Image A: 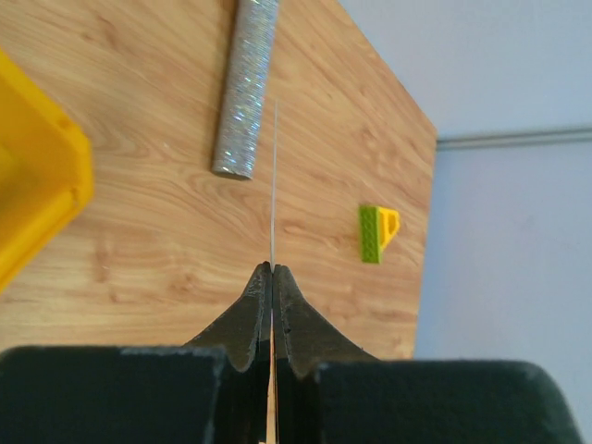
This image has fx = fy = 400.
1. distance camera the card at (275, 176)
48.4 centimetres
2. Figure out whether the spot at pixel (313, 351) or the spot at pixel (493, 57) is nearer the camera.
the spot at pixel (313, 351)
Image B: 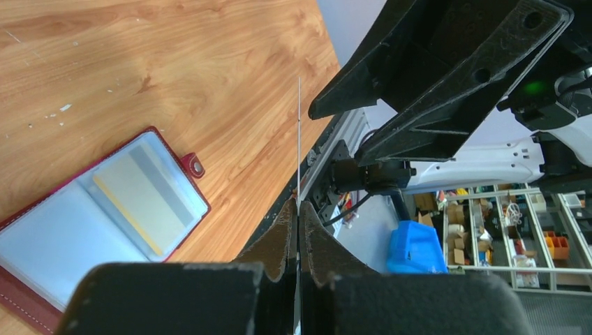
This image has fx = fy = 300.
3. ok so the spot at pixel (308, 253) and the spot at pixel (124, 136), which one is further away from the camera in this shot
the spot at pixel (124, 136)
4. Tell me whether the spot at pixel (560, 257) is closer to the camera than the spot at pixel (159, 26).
nope
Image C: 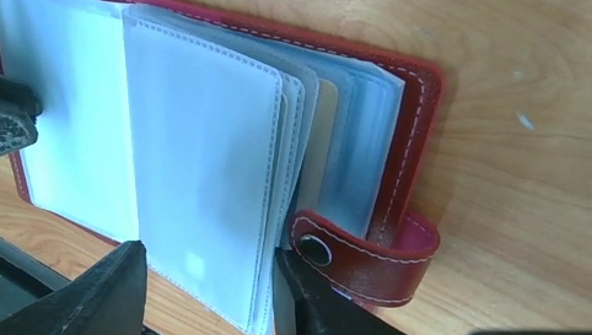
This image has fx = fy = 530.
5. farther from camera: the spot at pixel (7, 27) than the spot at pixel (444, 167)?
yep
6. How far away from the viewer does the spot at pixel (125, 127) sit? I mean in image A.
32.2 centimetres
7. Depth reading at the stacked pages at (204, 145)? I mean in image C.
14.7 centimetres
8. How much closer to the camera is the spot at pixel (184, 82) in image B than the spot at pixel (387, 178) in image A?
43.5 centimetres
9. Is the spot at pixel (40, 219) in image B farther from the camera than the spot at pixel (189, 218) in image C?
yep
